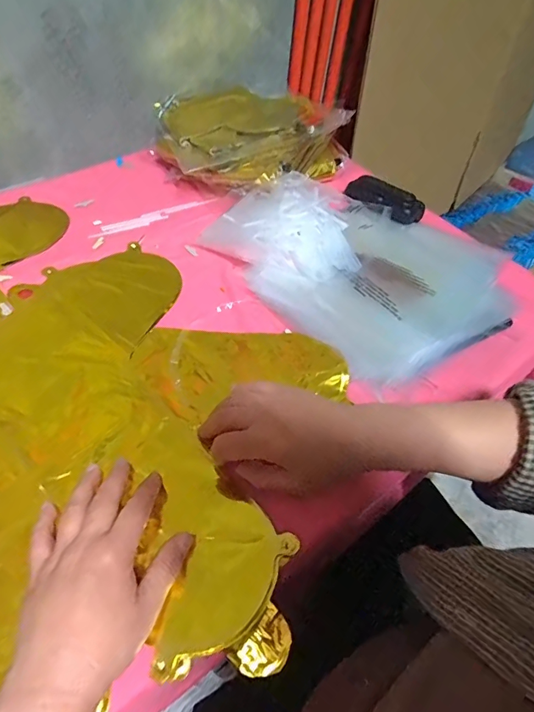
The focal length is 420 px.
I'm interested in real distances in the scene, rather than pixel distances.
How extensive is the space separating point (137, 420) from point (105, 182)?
40.6 cm

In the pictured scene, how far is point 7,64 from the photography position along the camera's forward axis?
495mm

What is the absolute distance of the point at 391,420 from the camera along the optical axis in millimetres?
323

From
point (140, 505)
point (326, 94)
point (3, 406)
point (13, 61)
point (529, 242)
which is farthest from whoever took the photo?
point (529, 242)

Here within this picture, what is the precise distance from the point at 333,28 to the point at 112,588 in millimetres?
884

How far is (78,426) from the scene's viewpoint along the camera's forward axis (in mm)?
388

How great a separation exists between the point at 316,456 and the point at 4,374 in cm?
31.3

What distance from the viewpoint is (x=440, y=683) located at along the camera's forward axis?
0.742ft

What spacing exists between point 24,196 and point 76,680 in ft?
1.874

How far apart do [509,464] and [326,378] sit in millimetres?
167

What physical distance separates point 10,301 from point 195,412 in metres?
0.253

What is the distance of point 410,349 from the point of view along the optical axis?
0.417 meters

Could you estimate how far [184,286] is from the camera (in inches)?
19.80

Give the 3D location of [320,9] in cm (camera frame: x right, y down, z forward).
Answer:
(8.7, -56.4, 69.0)

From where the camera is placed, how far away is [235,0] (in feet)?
1.999

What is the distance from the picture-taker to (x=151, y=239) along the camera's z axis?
1.770 ft

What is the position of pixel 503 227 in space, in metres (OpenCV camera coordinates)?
(0.623, -0.339, 1.116)

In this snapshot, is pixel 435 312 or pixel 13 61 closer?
pixel 435 312

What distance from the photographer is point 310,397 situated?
348 mm

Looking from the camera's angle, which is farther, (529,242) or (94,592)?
(529,242)

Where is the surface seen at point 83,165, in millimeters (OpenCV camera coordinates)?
(-264, -274, 610)

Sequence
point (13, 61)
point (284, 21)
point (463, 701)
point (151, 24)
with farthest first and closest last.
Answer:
point (284, 21) → point (151, 24) → point (13, 61) → point (463, 701)

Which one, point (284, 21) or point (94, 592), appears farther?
point (284, 21)
